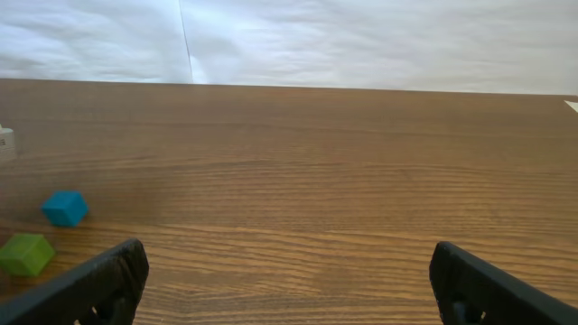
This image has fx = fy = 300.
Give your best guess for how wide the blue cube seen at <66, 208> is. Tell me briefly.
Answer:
About 4.2 cm, judging by the image.
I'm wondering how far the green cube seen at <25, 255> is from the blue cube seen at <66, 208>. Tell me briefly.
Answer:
Just about 5.7 cm.
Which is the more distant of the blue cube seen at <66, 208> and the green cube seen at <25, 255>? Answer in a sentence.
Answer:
The blue cube is more distant.
